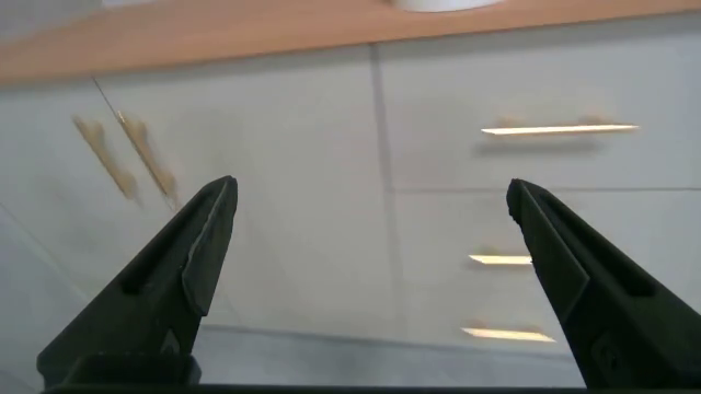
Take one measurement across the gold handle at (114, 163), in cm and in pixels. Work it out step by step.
Real size: about 12.6 cm
Opposite edges: (87, 124), (134, 191)
Size in pixels = sqrt((134 - 87)^2 + (191 - 124)^2) = 82 px
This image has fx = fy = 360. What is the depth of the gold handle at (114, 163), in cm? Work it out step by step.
Depth = focal length * real size / size in pixels = 360 * 12.6 / 82 = 55.3 cm
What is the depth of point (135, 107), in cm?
50.7
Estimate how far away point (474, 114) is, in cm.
43.8
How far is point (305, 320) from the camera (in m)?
0.794
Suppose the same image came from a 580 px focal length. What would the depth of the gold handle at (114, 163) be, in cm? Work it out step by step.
Depth = focal length * real size / size in pixels = 580 * 12.6 / 82 = 89.1 cm
